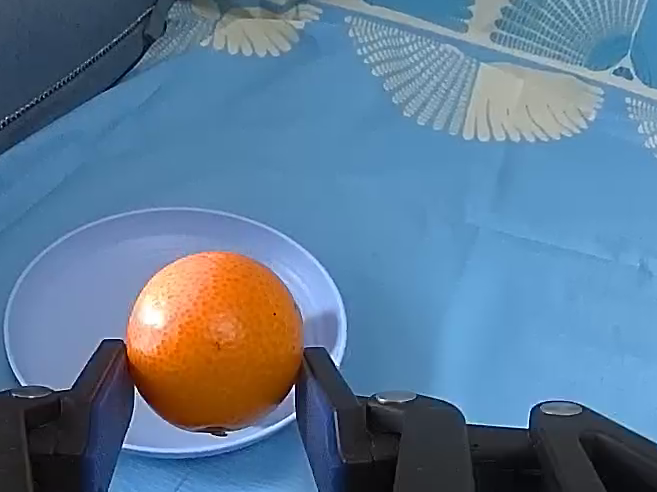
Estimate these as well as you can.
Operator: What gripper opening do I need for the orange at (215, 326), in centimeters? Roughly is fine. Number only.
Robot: 3
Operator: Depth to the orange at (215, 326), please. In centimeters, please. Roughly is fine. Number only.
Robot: 13
